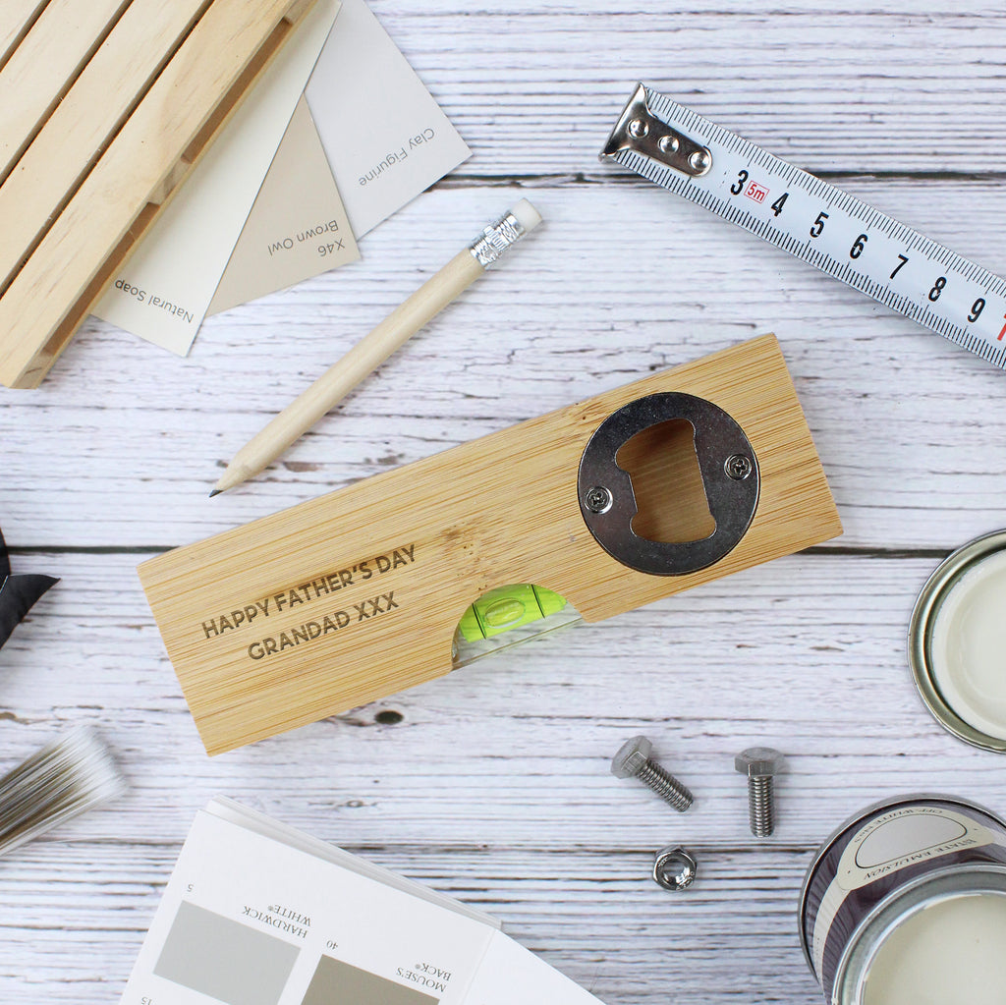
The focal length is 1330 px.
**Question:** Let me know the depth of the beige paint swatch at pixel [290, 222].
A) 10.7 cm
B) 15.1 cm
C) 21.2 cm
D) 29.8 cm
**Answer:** D

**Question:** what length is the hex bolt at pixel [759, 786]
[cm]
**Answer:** 2.0 cm

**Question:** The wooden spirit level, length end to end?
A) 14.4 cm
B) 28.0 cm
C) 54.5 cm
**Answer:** A

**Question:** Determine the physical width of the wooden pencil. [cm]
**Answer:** 0.6 cm

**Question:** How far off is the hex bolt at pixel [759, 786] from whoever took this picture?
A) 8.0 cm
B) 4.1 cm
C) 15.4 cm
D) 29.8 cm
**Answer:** D

